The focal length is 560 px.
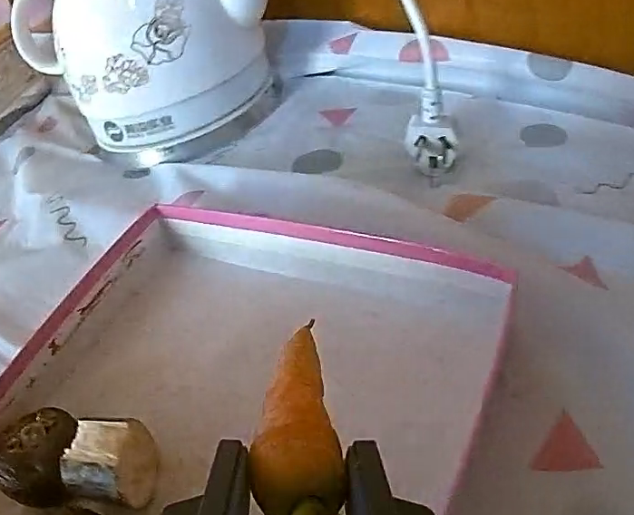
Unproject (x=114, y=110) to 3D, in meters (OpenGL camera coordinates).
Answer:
(-0.136, 0.103, -0.354)

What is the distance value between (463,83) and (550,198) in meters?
0.128

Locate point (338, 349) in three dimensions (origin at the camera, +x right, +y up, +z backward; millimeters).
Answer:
(9, -38, -230)

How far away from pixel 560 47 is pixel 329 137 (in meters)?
0.182

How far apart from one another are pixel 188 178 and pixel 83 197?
0.079 metres

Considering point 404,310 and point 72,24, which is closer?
point 404,310

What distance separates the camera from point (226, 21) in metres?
0.344

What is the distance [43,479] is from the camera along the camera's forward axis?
182 mm

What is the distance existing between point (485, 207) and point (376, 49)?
17.8cm

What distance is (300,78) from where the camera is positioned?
0.433 metres

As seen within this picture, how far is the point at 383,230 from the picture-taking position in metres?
0.256

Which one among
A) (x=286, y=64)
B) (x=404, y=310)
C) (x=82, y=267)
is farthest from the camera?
(x=286, y=64)

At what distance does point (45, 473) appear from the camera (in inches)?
7.21

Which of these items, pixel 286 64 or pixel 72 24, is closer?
pixel 72 24

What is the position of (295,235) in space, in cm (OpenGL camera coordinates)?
(-1.0, 1.0, -25.3)

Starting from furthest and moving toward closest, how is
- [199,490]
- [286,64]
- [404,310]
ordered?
[286,64] > [404,310] > [199,490]

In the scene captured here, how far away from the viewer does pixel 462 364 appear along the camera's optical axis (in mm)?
213

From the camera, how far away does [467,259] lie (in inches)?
8.50

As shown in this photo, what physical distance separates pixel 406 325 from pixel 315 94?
234mm

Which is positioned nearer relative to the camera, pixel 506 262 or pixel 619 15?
pixel 506 262

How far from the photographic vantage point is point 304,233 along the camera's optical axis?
0.250 meters

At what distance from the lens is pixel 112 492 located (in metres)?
0.170

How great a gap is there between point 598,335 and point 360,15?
1.055 ft
